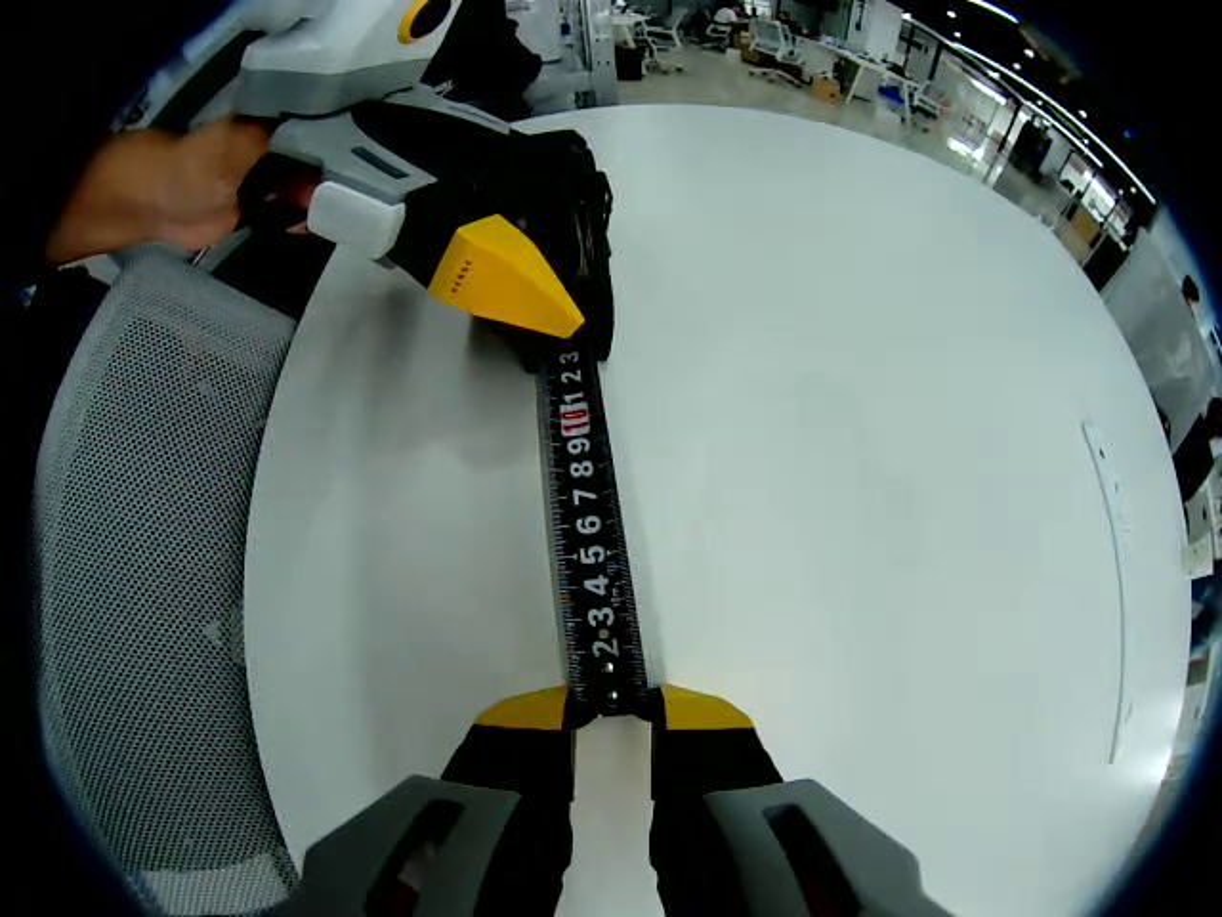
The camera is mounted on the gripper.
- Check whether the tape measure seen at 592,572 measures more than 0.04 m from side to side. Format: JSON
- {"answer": false}
